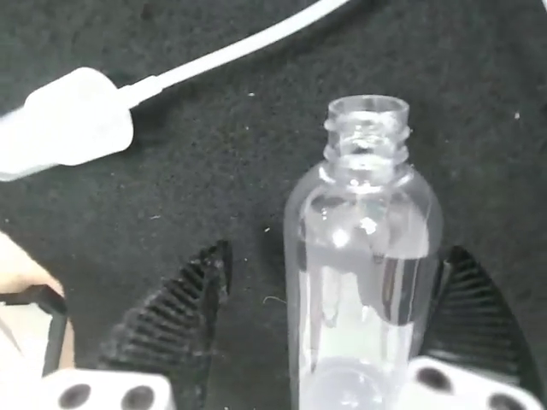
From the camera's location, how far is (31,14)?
10.8 cm

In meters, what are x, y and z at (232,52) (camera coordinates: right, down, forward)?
(-0.010, -0.041, 0.108)

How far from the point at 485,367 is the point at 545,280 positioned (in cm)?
7.8

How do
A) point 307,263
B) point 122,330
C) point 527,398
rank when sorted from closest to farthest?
point 527,398
point 122,330
point 307,263

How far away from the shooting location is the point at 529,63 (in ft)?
0.343

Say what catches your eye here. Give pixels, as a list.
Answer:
- uncapped bottle (363, 256)

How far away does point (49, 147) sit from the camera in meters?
0.112

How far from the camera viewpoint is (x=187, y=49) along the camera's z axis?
10.9 centimetres

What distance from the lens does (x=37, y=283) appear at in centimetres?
15.2

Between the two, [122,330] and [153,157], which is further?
[153,157]

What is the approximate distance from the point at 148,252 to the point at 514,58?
0.129 meters

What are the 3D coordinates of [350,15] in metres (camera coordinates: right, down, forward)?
(0.021, -0.049, 0.102)

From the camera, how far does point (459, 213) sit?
0.409ft

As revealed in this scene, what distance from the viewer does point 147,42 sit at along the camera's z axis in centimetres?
10.9

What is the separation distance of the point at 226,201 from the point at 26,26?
0.076 m

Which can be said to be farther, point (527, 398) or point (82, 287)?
point (82, 287)

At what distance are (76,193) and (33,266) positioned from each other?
0.132ft

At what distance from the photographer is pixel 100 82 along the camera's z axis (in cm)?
10.8
